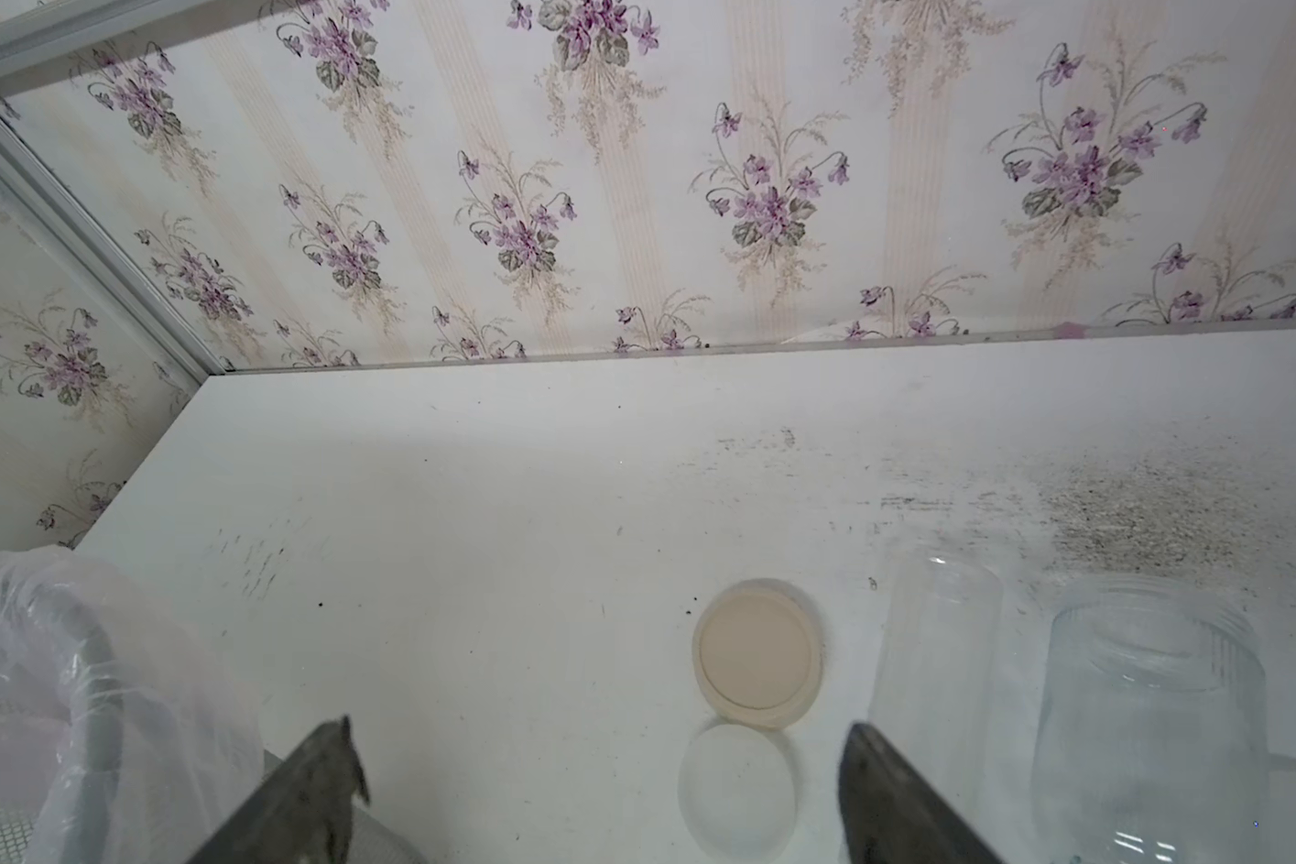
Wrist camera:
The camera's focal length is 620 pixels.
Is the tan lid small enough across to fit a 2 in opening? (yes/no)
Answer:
no
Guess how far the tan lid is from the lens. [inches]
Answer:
15.9 in
